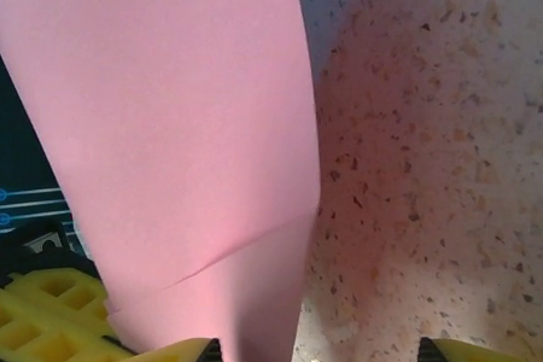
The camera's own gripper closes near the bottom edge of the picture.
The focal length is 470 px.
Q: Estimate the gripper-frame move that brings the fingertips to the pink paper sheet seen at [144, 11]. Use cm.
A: left 3.9 cm, up 6.1 cm and forward 4.3 cm
